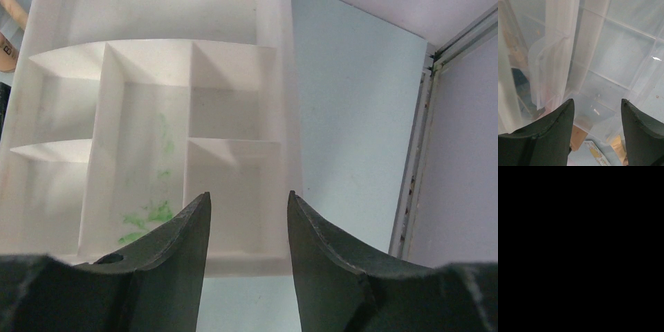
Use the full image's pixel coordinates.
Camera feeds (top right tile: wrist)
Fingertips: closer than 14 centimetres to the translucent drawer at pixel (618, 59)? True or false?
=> true
